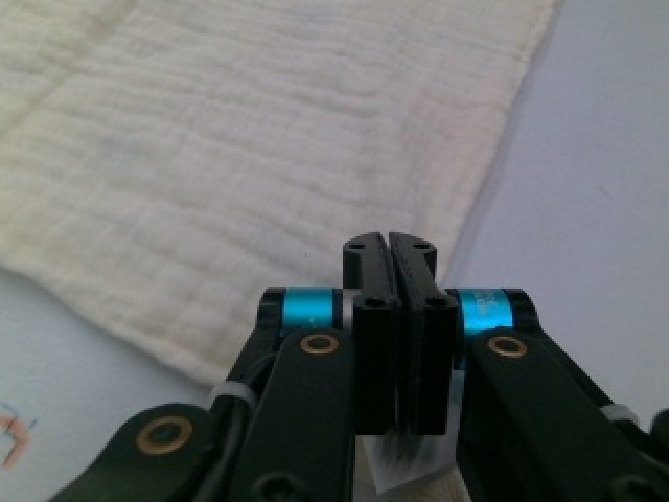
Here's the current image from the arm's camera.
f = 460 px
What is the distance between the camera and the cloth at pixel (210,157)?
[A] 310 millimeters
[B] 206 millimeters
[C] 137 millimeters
C
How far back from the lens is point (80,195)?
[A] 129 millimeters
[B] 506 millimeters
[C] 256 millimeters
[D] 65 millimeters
A
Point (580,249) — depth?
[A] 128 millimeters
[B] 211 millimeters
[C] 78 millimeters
A
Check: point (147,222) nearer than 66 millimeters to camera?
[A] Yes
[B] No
B
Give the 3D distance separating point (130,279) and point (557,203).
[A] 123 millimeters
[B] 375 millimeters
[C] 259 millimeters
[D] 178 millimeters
A
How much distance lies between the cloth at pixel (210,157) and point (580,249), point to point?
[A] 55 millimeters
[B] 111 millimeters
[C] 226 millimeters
B
